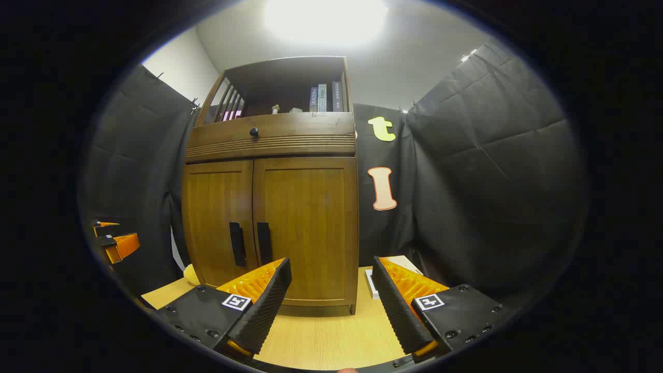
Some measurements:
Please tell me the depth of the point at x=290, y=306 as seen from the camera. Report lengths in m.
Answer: 0.494 m
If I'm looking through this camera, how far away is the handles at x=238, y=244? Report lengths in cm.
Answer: 38.6 cm
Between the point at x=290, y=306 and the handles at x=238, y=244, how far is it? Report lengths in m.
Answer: 0.382 m
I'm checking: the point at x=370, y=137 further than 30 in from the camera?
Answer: yep
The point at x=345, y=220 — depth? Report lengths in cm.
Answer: 42.9 cm
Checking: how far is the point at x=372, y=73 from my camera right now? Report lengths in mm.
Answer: 1095 mm
